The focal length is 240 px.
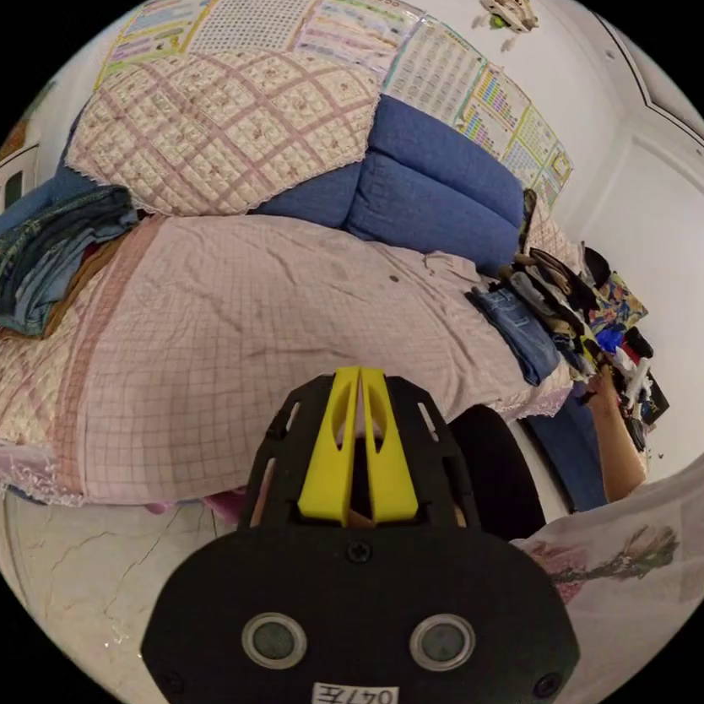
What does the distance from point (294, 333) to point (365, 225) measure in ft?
2.12

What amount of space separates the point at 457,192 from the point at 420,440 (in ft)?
4.00

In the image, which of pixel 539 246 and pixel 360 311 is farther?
pixel 539 246

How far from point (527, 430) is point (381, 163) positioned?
171.3cm

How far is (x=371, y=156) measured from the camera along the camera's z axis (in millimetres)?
726

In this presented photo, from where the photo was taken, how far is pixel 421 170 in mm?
805

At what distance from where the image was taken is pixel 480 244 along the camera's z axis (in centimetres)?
104.1

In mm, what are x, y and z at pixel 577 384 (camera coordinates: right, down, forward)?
(1334, 165, 1000)

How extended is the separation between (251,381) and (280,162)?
676 millimetres

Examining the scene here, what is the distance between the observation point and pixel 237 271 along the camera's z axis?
0.49m

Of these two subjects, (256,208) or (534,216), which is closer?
(256,208)

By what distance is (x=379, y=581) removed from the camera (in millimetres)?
37

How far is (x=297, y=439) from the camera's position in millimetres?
80

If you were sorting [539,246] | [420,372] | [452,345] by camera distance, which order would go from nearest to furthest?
[420,372], [452,345], [539,246]

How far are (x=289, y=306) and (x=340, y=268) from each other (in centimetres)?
25.0

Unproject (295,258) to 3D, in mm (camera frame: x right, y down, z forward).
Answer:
(-152, -251, 606)

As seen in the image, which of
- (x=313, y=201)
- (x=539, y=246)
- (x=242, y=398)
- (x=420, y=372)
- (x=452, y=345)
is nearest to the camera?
(x=242, y=398)

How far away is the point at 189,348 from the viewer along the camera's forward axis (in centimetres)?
32.2

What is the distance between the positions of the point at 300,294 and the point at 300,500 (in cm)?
48.8

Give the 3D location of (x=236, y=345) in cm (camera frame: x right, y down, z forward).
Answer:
(-18.6, -1.2, 36.0)

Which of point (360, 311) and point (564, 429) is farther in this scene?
point (564, 429)

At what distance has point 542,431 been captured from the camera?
45.78 inches

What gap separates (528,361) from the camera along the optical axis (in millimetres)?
667
